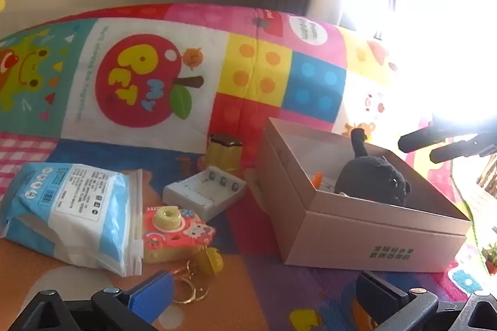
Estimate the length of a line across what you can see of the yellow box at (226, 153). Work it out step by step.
Physical size ≈ 3.9 cm
Opposite edges: (207, 149), (240, 156)
Apparent size = √((240 − 207)² + (156 − 149)²) = 34 px
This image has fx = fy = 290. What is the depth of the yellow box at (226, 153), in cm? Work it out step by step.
Depth = focal length × physical size / apparent size = 290 × 3.9 / 34 = 33.3 cm
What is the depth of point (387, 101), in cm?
48.6
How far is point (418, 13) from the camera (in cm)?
204.6
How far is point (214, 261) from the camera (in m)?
0.194
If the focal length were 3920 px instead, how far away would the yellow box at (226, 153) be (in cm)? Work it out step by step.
Depth = focal length × physical size / apparent size = 3920 × 3.9 / 34 = 449.6 cm
